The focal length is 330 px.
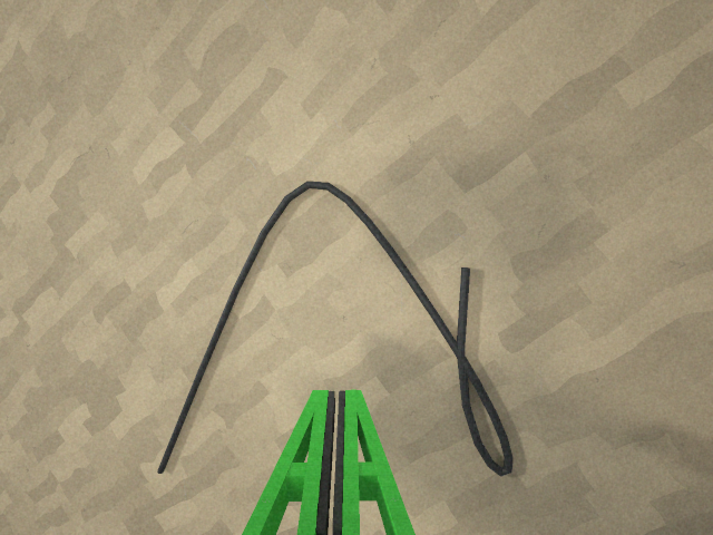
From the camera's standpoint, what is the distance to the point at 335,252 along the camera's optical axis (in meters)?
0.14

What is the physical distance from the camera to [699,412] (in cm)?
10.8

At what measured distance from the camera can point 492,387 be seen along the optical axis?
12.5cm

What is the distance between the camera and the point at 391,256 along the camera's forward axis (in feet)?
0.42

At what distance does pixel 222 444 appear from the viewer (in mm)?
162

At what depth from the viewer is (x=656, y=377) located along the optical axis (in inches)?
4.35

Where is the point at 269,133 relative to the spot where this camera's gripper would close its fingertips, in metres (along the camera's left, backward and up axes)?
(0.032, -0.051, 0.094)

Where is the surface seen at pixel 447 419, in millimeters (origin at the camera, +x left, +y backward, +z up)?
(-36, -131, -60)

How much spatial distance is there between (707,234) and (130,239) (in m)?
0.23

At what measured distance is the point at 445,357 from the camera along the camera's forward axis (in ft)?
0.42

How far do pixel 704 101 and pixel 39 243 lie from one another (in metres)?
0.30

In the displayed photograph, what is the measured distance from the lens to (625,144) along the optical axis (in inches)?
4.24

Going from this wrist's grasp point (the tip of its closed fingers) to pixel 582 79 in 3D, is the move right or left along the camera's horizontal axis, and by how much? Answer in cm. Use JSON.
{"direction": "right", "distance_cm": 8.0}

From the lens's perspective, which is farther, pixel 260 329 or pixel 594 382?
pixel 260 329

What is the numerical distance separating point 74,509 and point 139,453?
7.0cm

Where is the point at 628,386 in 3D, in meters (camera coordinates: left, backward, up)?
(-0.093, -0.113, -0.040)

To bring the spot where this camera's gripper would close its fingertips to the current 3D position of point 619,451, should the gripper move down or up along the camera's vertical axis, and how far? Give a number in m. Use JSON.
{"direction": "down", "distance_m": 0.027}

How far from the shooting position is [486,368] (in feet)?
0.41

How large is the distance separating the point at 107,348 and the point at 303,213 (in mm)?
135

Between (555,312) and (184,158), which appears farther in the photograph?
(184,158)

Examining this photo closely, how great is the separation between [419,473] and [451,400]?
0.113 feet

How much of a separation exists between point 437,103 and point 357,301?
8.2 centimetres

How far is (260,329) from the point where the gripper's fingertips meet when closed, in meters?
0.07

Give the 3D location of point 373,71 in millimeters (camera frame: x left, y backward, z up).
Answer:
(-7, -128, 76)
